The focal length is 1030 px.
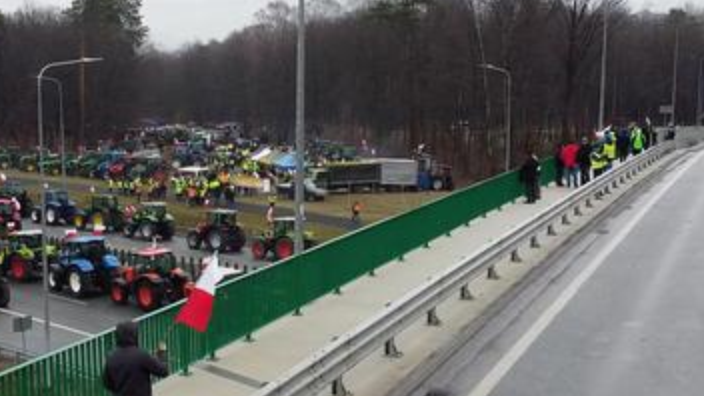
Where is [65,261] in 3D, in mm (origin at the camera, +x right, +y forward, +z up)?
(-9649, 33782, -2104)

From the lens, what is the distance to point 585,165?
30781 millimetres

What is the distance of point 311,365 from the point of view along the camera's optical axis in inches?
388

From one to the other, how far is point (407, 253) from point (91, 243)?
17.5 meters

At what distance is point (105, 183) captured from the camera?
6991 cm

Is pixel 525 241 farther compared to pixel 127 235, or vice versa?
pixel 127 235

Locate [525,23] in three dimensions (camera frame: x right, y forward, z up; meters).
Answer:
(13.22, 81.77, 13.43)

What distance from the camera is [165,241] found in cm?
4463

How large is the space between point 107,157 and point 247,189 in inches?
699

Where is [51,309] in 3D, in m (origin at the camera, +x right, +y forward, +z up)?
(-9.67, 32.16, -3.56)

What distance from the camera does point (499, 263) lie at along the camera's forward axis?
19.1 meters

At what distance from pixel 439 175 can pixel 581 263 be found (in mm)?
47742

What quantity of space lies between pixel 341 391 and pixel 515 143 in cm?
7207

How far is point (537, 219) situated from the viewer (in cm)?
2041

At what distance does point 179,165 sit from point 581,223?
5698cm

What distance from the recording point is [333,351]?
34.3ft

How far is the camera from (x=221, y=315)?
12.6 m

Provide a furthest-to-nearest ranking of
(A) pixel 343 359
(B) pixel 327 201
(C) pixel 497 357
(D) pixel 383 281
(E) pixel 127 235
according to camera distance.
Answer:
(B) pixel 327 201 → (E) pixel 127 235 → (D) pixel 383 281 → (C) pixel 497 357 → (A) pixel 343 359

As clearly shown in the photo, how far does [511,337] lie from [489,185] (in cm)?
1158

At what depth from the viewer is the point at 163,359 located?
11095 millimetres

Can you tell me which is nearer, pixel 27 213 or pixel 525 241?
pixel 525 241

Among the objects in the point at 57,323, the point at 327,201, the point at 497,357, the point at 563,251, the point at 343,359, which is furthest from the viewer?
the point at 327,201
